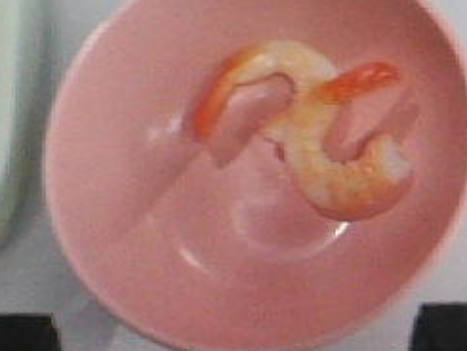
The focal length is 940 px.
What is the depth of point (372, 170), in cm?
31.4
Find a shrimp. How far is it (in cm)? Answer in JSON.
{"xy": [345, 191], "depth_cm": 31.6}
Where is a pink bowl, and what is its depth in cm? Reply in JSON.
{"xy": [199, 241], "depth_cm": 32.8}
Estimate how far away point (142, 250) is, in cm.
31.1
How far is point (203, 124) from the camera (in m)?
0.335
